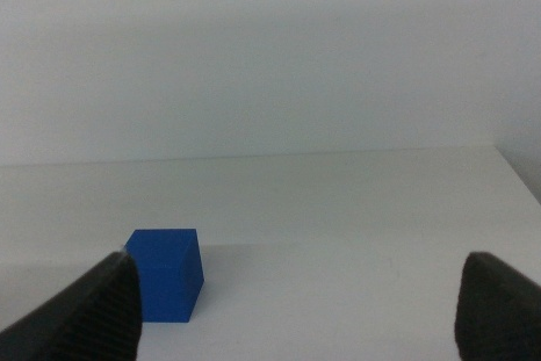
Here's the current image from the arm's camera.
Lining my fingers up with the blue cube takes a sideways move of 80 millimetres to the left.
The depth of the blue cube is 373 millimetres.
